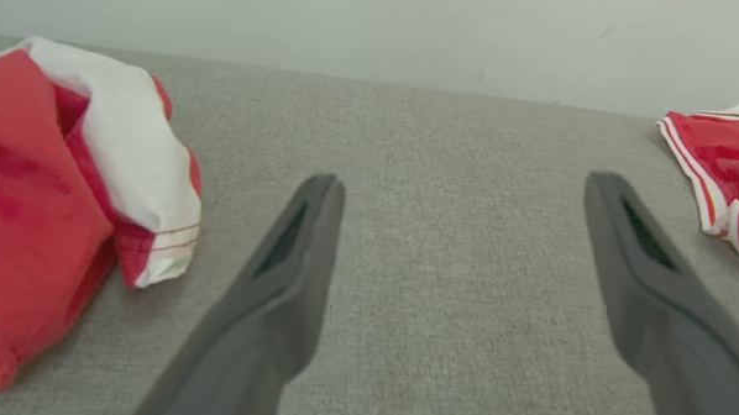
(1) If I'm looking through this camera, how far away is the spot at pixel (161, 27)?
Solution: 22.3 in
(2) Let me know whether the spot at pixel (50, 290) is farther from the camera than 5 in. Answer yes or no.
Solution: yes
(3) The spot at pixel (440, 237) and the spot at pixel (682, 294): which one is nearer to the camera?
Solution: the spot at pixel (682, 294)
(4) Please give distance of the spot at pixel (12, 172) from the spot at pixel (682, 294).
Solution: 7.0 in
